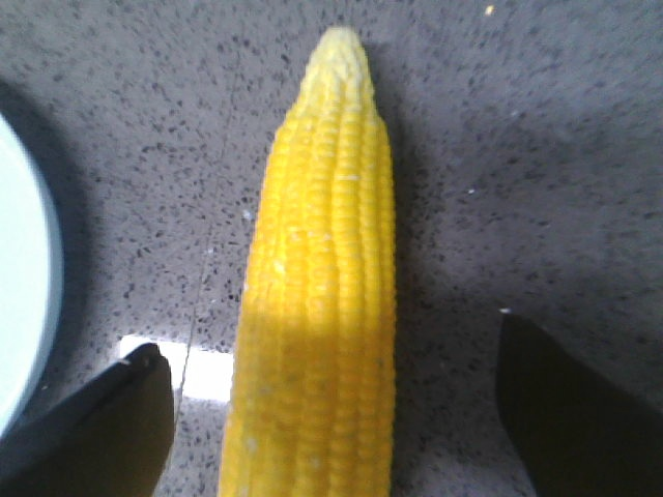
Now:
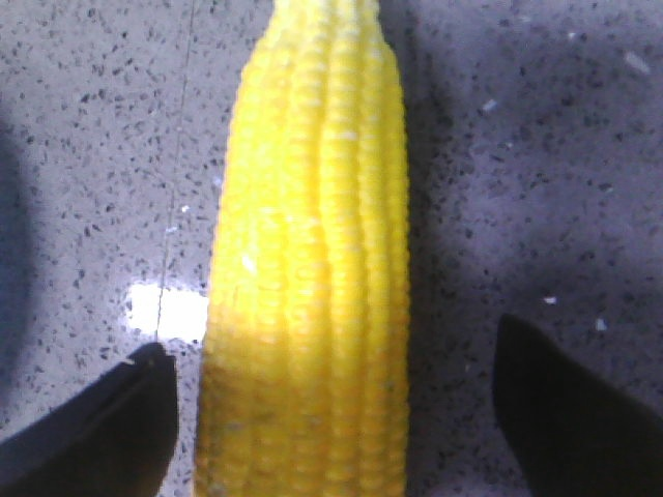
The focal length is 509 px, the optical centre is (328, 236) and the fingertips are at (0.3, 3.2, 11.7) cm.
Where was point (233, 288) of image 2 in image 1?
[266, 285]
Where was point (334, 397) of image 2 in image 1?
[340, 368]
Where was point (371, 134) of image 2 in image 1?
[368, 177]
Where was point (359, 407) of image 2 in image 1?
[358, 377]
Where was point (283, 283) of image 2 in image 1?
[304, 280]
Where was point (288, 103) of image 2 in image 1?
[310, 154]
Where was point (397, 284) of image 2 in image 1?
[387, 288]
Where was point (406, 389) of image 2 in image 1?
[393, 372]
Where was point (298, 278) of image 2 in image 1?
[316, 277]
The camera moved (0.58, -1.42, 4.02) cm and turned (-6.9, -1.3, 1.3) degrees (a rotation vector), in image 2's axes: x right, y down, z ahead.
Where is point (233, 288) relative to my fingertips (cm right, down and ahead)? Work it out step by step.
Same point in image 1: (266, 285)
Lens distortion: small
Without the rotation = (266, 285) rotated by (6.9, 1.3, -1.3) degrees = (278, 225)
Parallax in y = 225 - 288 = -63 px
Pixels from centre = 225 - 236 = -11 px
Depth = (focal length × move down - pixels from centre × move ahead) / parallax = (509 × (-1.42) - (-11) × 4.02) / (-63) = (-722.78 - (-44.22)) / (-63) = -678.56 / (-63) = 10.8 cm
Right of the camera = (x - centre x) × depth / focal length = (233 - 328) × 10.8 / 509 = -2.0 cm
Down from the camera = (y - centre y) × depth / focal length = (288 - 236) × 10.8 / 509 = 1.1 cm
From the fingertips = (right, down, depth) - fingertips = (-2.0, 1.1, 10.8) - (0.3, 3.2, 11.7) = (-2.3, -2.1, -0.9) cm
Between the fingers? no
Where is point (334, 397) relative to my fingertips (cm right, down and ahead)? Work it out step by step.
Same point in image 1: (340, 368)
Lens distortion: small
Without the rotation = (340, 368) rotated by (6.9, 1.3, -1.3) degrees = (353, 304)
Parallax in y = 304 - 397 = -93 px
Pixels from centre = 304 - 236 = 68 px
Depth = (focal length × move down - pixels from centre × move ahead) / parallax = (509 × (-1.42) - 68 × 4.02) / (-93) = (-722.78 - 273.36) / (-93) = -996.14 / (-93) = 10.7 cm
Right of the camera = (x - centre x) × depth / focal length = (334 - 328) × 10.7 / 509 = 0.1 cm
Down from the camera = (y - centre y) × depth / focal length = (397 - 236) × 10.7 / 509 = 3.4 cm
From the fingertips = (right, down, depth) - fingertips = (0.1, 3.4, 10.7) - (0.3, 3.2, 11.7) = (-0.2, 0.2, -1.0) cm
Between the fingers? yes
